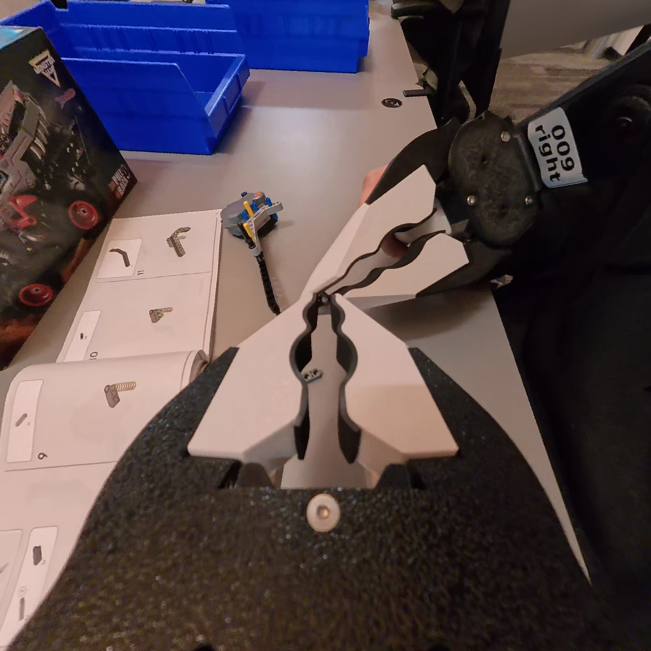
Question: Estimate the camera's range to pixel (55, 431).
(1) 2.1 cm (2) 4.4 cm (3) 18.6 cm (4) 9.0 cm
Answer: 3

Question: Estimate the camera's range to pixel (618, 567).
(1) 144.3 cm (2) 17.0 cm (3) 70.7 cm (4) 34.6 cm
Answer: 2

Question: Estimate the camera's range to pixel (605, 352).
(1) 9.0 cm (2) 4.3 cm (3) 18.8 cm
Answer: 3

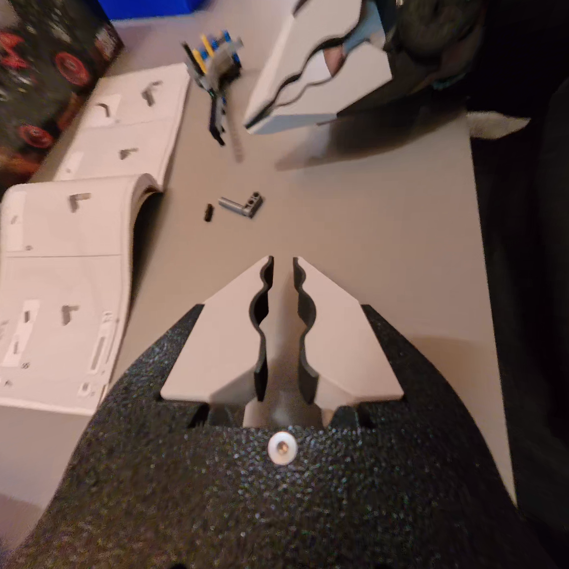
Question: Estimate the camera's range to pixel (430, 138).
(1) 78.3 cm (2) 20.5 cm (3) 40.1 cm
Answer: 2

Question: Estimate the camera's range to pixel (176, 57).
(1) 8.1 cm (2) 30.5 cm (3) 15.7 cm
Answer: 2

Question: Estimate the camera's range to pixel (304, 102).
(1) 8.7 cm (2) 16.2 cm
Answer: 2

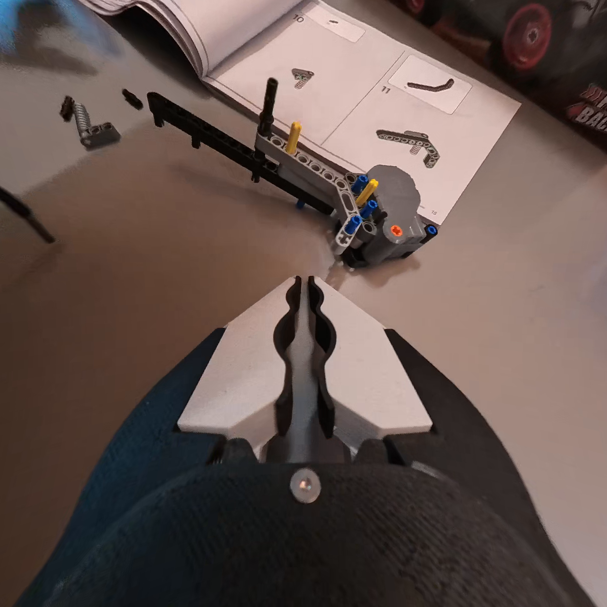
Question: Estimate the camera's range to pixel (500, 165).
(1) 17.9 cm (2) 31.5 cm
Answer: 1

Question: Estimate the camera's range to pixel (562, 311).
(1) 25.6 cm (2) 15.2 cm
Answer: 2

Question: Estimate the camera's range to pixel (55, 400).
(1) 28.7 cm (2) 13.7 cm (3) 3.1 cm (4) 6.5 cm
Answer: 2

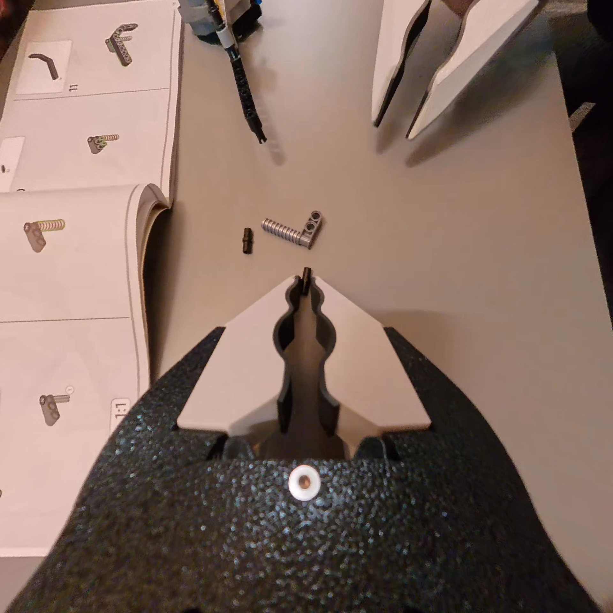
Question: Estimate the camera's range to pixel (36, 537).
(1) 12.4 cm (2) 21.5 cm (3) 37.2 cm (4) 7.1 cm
Answer: 1

Question: Estimate the camera's range to pixel (483, 271).
(1) 7.2 cm (2) 15.3 cm
Answer: 2

Question: Estimate the camera's range to pixel (59, 55).
(1) 14.0 cm (2) 20.1 cm
Answer: 2

